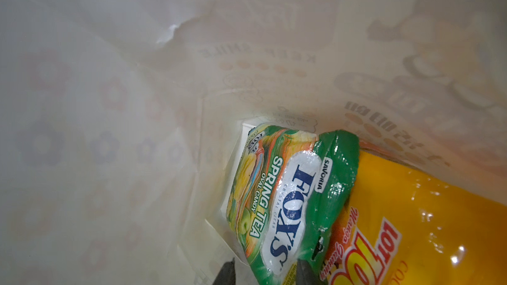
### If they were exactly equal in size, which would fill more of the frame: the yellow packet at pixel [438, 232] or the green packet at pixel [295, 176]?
the yellow packet

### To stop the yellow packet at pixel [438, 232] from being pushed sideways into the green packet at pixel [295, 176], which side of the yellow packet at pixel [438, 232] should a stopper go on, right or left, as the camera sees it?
left

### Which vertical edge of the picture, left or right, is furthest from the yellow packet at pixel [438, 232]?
left

